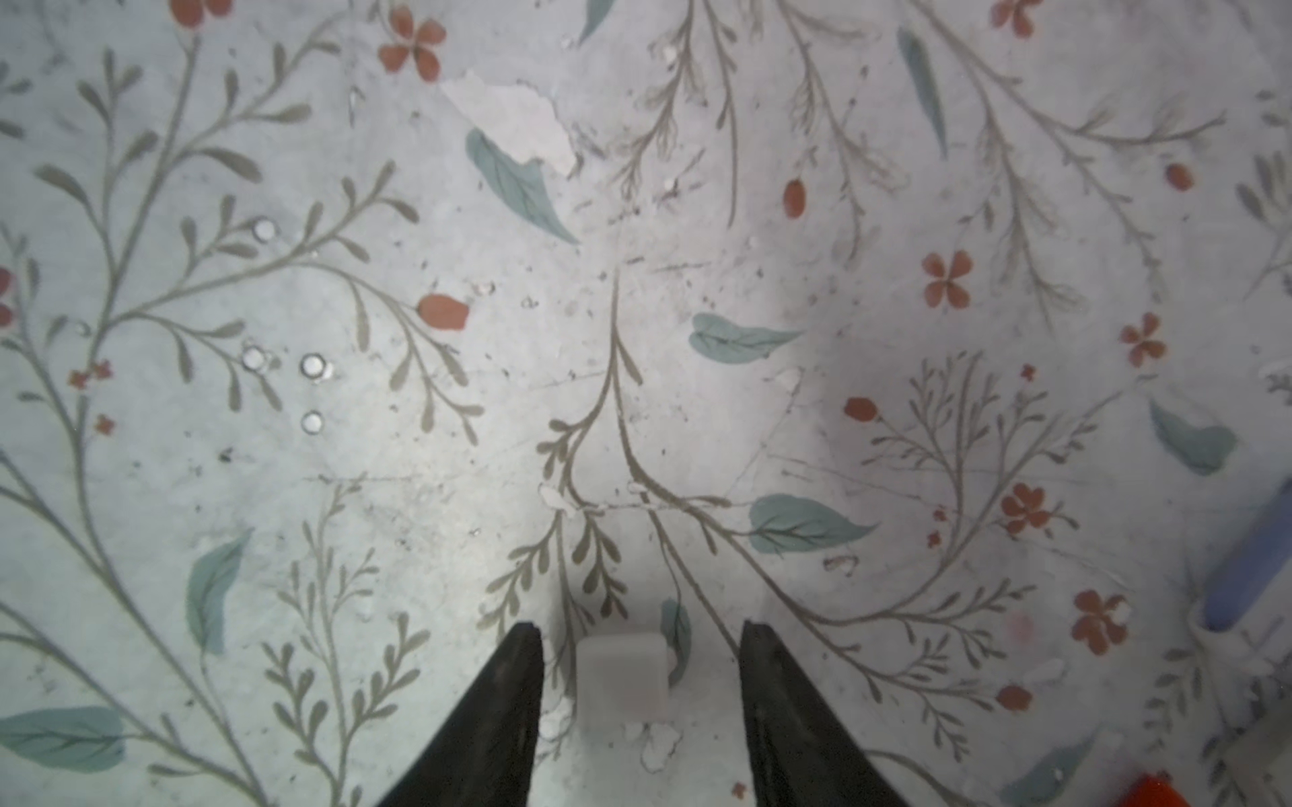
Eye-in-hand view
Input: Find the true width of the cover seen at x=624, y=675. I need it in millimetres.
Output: Somewhere near 22 millimetres.
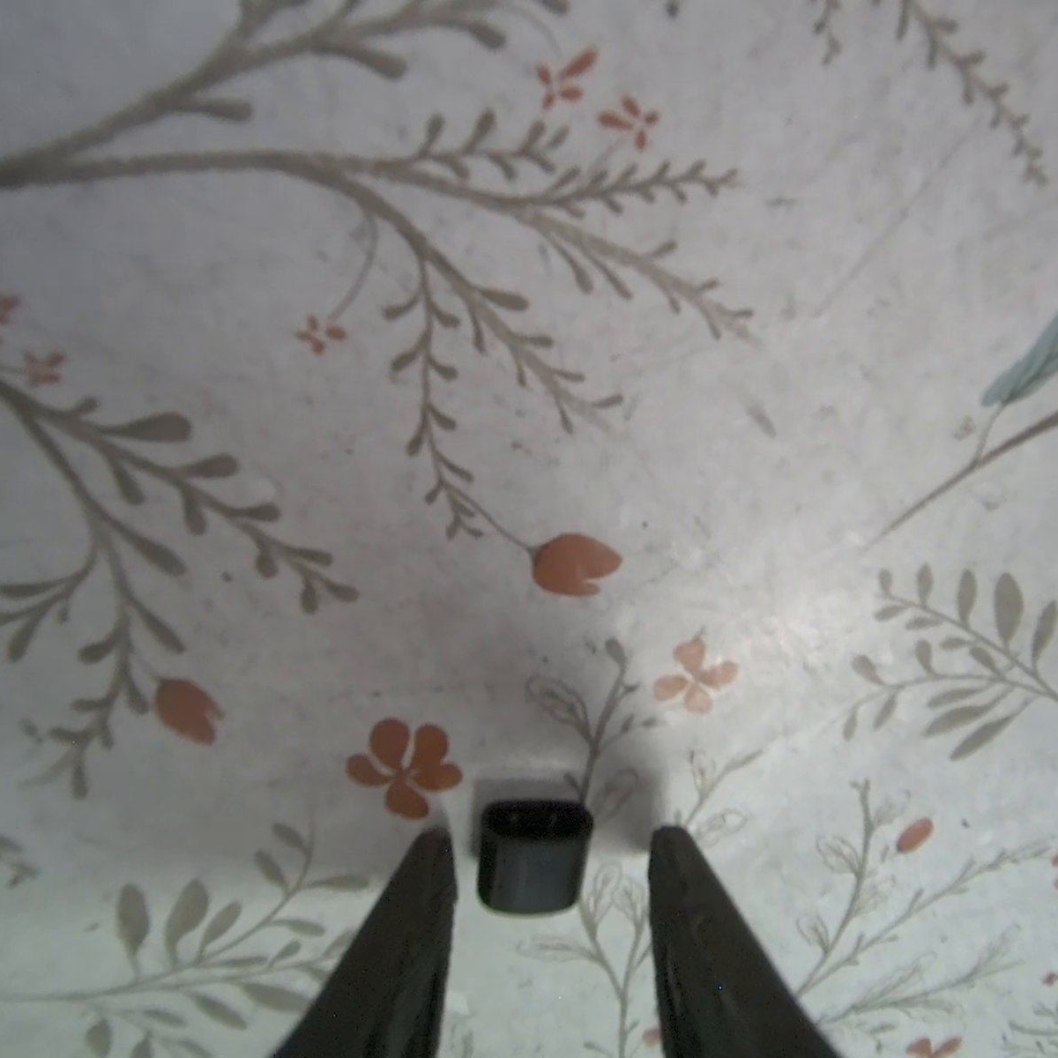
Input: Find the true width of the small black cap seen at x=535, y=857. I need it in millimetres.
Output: Somewhere near 17 millimetres.
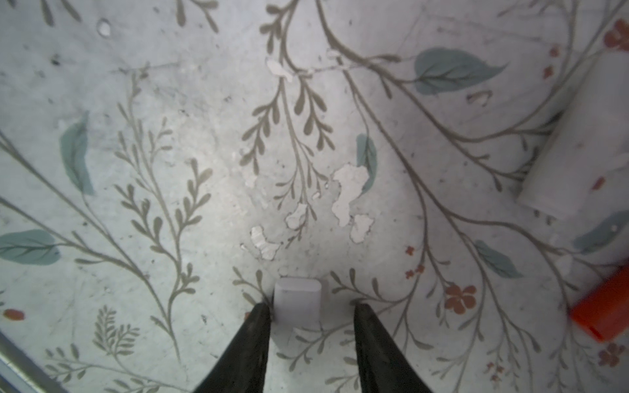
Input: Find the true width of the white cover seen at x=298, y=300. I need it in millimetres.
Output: Somewhere near 21 millimetres.
